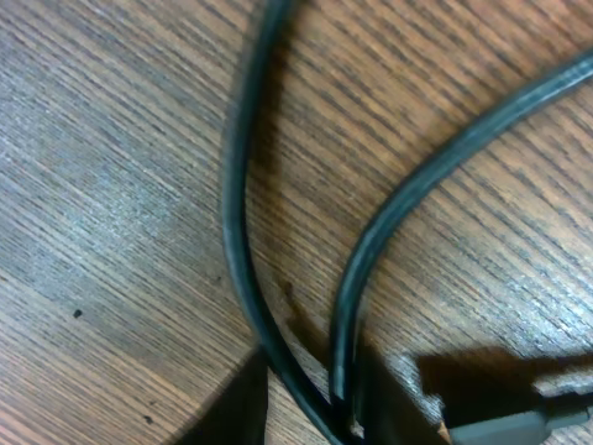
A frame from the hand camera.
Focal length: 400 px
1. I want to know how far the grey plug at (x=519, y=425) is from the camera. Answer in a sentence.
The range from the camera to the grey plug at (x=519, y=425) is 0.079 meters.
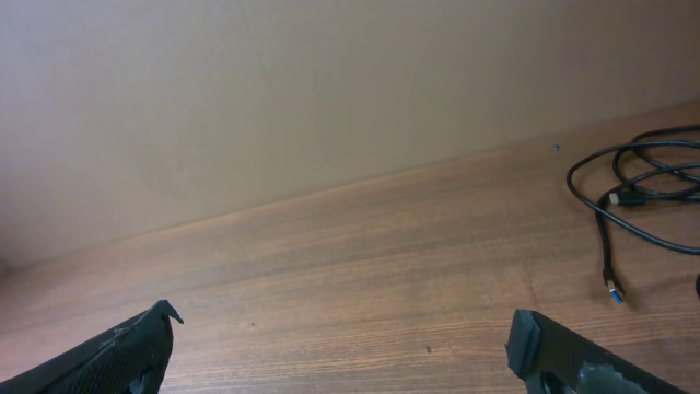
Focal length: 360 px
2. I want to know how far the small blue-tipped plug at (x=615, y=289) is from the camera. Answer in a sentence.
The range from the camera to the small blue-tipped plug at (x=615, y=289) is 0.282 meters.
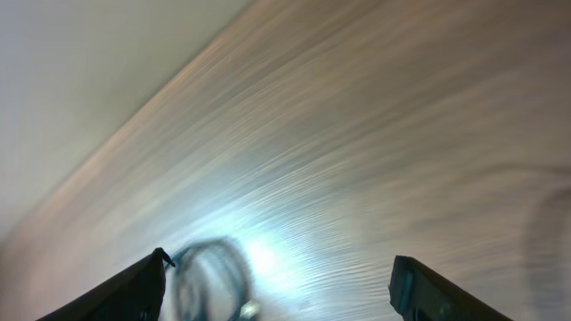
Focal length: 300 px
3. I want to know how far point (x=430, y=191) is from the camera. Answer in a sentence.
The range from the camera to point (x=430, y=191) is 0.259 meters.
